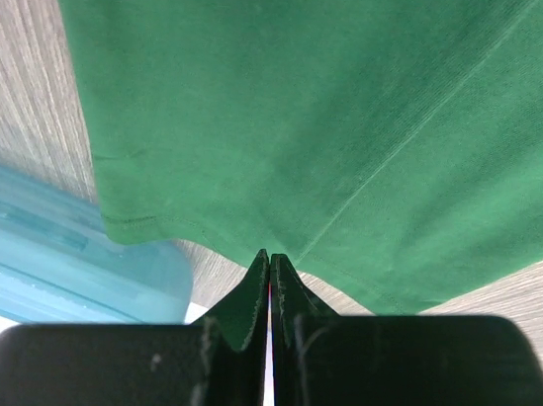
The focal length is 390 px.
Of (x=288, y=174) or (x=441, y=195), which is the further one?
(x=288, y=174)

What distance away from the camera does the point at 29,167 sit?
283mm

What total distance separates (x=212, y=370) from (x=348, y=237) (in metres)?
0.193

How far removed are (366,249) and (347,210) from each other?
42mm

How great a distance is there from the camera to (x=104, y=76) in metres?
0.166

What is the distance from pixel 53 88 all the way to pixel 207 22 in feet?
0.347

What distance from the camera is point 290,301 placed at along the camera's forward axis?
0.092 metres

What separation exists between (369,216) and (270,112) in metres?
0.077

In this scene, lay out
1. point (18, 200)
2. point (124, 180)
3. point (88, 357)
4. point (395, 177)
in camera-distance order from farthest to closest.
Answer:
point (18, 200), point (124, 180), point (395, 177), point (88, 357)

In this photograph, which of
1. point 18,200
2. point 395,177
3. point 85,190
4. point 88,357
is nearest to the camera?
point 88,357

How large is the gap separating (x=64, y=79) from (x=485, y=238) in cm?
21.7

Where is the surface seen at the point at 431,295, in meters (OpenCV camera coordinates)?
(0.103, 0.060, 0.244)

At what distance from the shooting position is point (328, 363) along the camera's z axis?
32mm

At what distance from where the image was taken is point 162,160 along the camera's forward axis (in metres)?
0.220

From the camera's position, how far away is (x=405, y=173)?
16.7 cm

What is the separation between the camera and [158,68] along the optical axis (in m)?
0.162

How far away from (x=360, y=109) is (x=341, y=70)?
0.054 ft

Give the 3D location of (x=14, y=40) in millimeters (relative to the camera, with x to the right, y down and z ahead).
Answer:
(-115, -73, 176)

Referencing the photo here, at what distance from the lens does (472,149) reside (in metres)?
0.145

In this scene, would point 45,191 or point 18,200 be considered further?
point 18,200

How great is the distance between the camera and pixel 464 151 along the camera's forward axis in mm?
147

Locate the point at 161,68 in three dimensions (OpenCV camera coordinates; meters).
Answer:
(-0.045, -0.055, 0.161)

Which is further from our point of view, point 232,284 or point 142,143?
point 232,284
